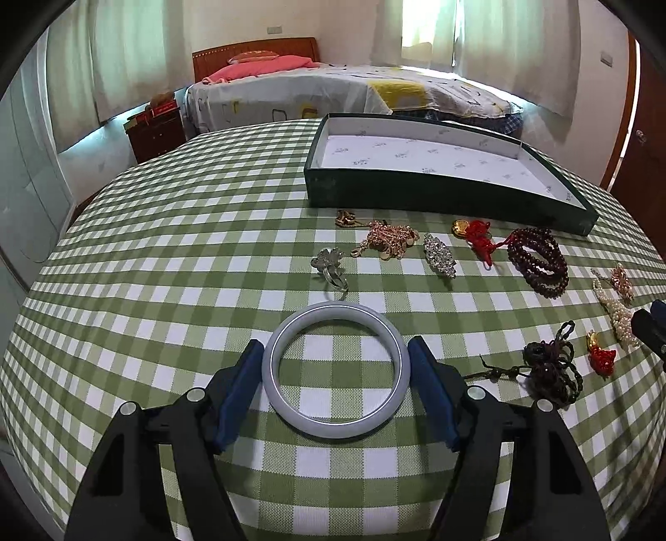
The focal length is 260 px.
Operator: Need to know the nearer one: the spot at pixel (213,403) or the spot at pixel (135,174).
Robot: the spot at pixel (213,403)
Operator: camera to the spot at pixel (265,245) distance pls
Robot: about 17.7 cm
Operator: dist the spot at pixel (304,284) to the spot at pixel (265,245)?
Robot: about 4.8 cm
Operator: Which is the far one, the spot at pixel (332,165) or the spot at pixel (403,287)?
Robot: the spot at pixel (332,165)
